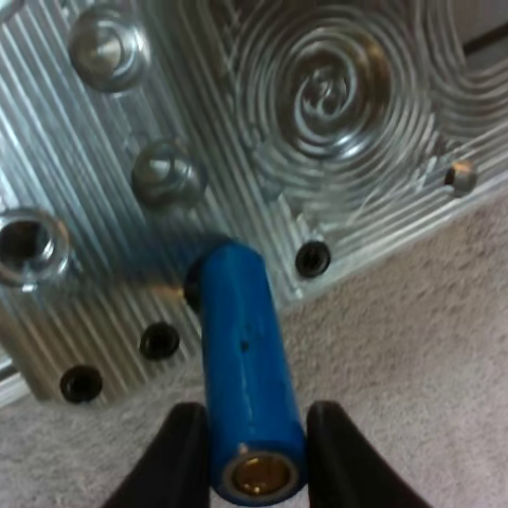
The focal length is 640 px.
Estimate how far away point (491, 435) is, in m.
0.293
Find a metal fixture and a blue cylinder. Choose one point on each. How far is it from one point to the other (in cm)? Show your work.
Metal fixture: pixel (310, 150), depth ≈ 16.3 cm
Blue cylinder: pixel (258, 463), depth ≈ 9.8 cm
Difference in the image plane ≈ 6.1 cm
Depth difference = 16.3 - 9.8 = 6.5 cm
Total distance = sqrt(difference in the image plane^2 + depth difference^2) = sqrt(6.1^2 + 6.5^2) = 8.9 cm
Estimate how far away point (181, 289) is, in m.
0.163
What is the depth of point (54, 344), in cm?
15.7
